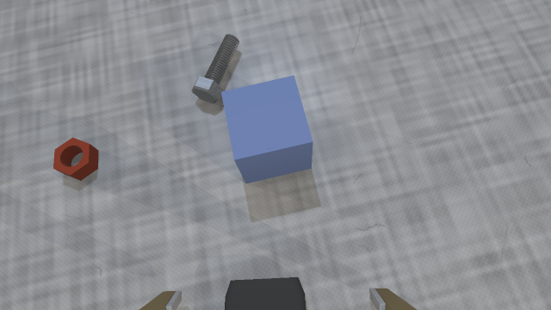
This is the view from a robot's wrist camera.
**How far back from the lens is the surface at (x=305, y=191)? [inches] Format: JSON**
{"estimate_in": 6.3}

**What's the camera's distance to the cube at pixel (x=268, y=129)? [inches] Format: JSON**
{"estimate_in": 5.5}

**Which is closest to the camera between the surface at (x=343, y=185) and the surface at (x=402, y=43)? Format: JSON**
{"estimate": "surface at (x=343, y=185)"}

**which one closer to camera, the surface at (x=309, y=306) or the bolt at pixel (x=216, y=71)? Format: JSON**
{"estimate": "surface at (x=309, y=306)"}

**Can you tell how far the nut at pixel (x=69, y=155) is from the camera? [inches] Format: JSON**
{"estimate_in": 6.8}

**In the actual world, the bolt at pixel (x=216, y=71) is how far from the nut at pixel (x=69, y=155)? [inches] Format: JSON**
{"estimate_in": 3.1}

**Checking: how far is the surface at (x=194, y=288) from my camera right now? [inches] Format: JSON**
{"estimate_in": 5.9}

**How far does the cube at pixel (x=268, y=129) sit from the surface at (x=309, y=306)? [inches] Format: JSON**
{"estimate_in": 2.8}

